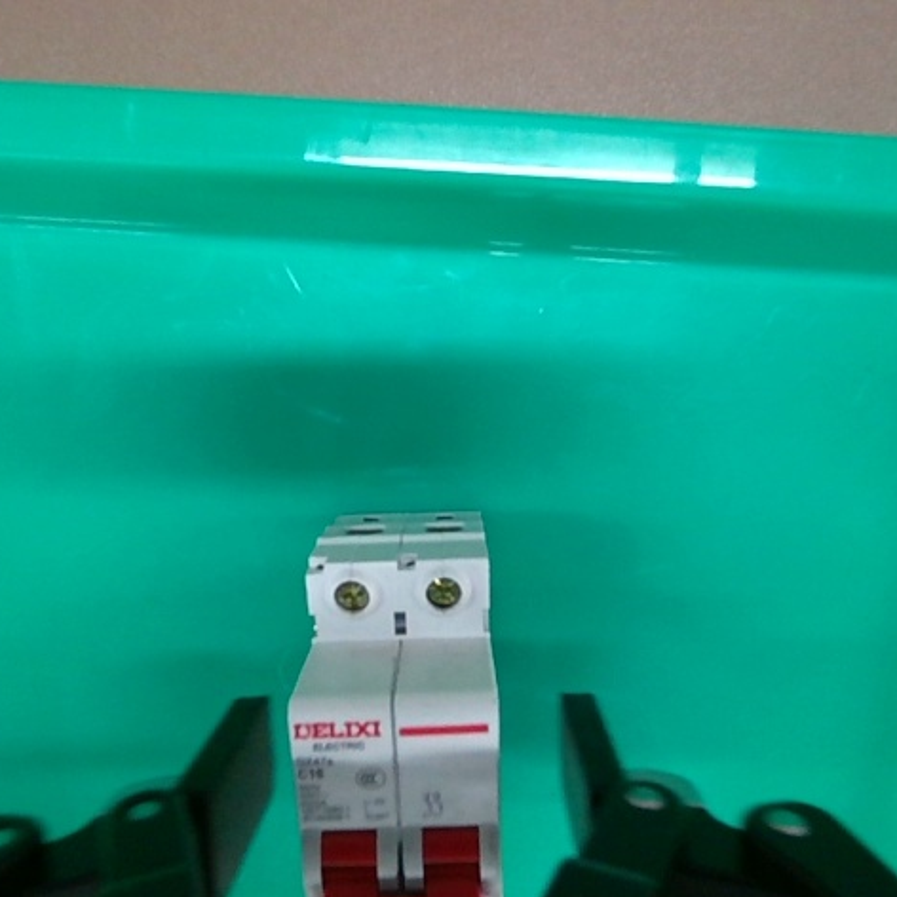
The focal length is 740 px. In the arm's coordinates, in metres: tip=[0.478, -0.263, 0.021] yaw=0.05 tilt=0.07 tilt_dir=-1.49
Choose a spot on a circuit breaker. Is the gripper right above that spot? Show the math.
Circuit breaker: pixel (398, 715)
Going straight down, the gripper lands at: (414, 726)
Error right in the picture ≈ -0.001 m
Error up in the picture ≈ 0.023 m
Picture right, in the arm's axes = (cos(yaw), sin(yaw)) = (cos(0.05), sin(0.05)) = (0.999, 0.050)
Picture up, in the arm's axes = (-sin(yaw), cos(yaw)) = (-0.050, 0.999)
Move = error right × picture right + error up × picture up = -0.001 × (0.999, 0.050) + 0.023 × (-0.050, 0.999) = (-0.002, 0.023) m
Target = tip + move = (0.478, -0.263) + (-0.002, 0.023) = (0.476, -0.240) m
Distance to move = √((-0.002)² + 0.023²) = 0.023 m
Lined up (within 0.02 m)? 0.023 ≥ 0.02, so no
